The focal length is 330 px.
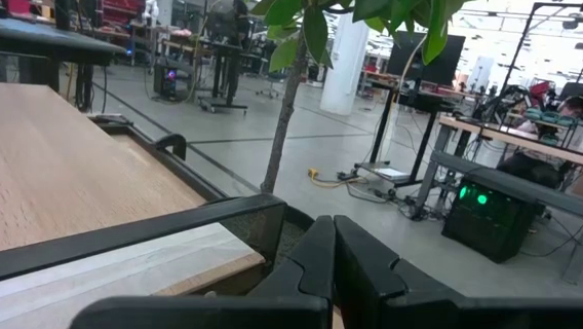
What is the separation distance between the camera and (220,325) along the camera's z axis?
36 mm

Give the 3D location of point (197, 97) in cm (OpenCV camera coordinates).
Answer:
(-136.8, -97.9, 492.5)

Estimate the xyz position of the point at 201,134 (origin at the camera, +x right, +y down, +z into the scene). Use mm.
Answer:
(-980, -329, 3685)

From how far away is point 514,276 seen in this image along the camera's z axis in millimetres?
2163

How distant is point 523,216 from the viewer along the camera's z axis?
7.359 feet

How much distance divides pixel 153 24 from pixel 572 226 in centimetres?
540.3

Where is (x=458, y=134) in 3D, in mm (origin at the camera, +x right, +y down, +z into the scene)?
(1449, -262, 2853)

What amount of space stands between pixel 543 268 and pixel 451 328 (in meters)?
3.01

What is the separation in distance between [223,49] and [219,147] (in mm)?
1910

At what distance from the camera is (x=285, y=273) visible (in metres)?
0.07

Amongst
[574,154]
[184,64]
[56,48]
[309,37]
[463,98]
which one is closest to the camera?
[309,37]

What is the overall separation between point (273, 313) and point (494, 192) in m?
2.72

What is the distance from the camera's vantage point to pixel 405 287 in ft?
0.20

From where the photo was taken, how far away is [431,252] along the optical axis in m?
2.26

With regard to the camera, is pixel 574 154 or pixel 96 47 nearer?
pixel 96 47

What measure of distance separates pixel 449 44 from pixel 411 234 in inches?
64.82

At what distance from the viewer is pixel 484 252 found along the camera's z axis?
2.36m

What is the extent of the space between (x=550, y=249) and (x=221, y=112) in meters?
4.03

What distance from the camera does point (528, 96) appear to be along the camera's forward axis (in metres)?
2.50

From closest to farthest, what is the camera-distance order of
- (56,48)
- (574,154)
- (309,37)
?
(309,37), (56,48), (574,154)

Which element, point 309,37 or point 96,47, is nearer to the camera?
point 309,37

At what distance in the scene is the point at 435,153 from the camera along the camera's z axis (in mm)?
2765

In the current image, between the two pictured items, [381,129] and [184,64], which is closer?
[381,129]
